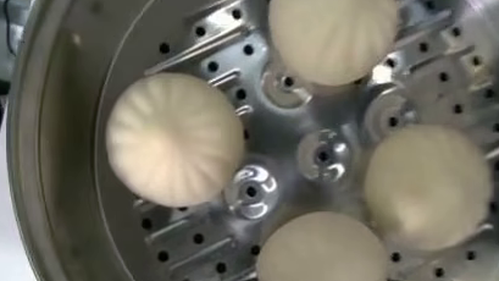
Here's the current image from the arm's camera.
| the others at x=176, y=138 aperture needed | 2.8 in |
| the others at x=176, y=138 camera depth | 8.2 in |
